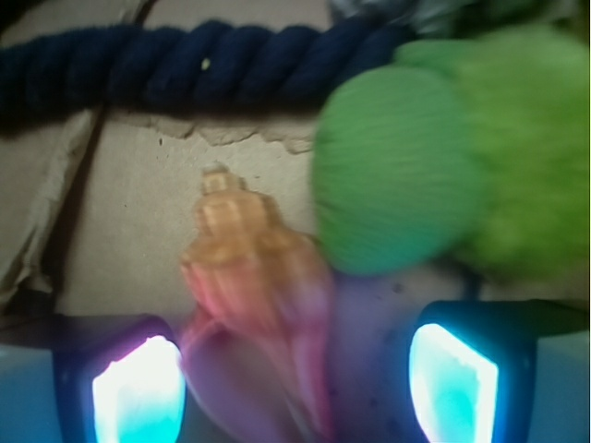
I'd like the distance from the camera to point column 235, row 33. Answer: 6.6 cm
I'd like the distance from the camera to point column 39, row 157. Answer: 8.1 cm
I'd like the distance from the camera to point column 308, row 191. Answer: 8.0 cm
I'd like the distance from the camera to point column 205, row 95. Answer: 7.3 cm
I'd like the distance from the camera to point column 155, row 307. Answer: 7.7 cm
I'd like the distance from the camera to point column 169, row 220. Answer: 7.9 cm
